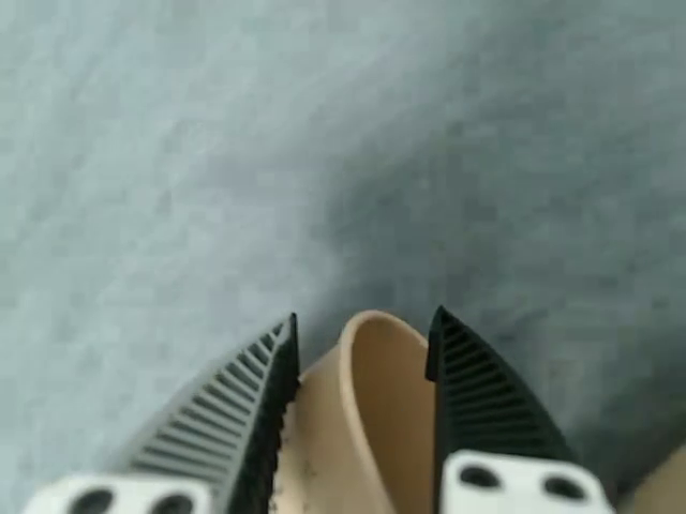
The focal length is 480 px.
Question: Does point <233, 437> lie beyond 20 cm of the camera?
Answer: no

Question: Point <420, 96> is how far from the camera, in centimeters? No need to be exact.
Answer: 15 cm

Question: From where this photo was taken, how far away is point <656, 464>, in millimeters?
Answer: 139 mm

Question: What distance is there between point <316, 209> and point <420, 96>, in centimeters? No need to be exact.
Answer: 5 cm

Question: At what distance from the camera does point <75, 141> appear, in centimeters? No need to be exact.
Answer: 17 cm

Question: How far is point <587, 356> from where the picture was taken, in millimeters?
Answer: 141 mm

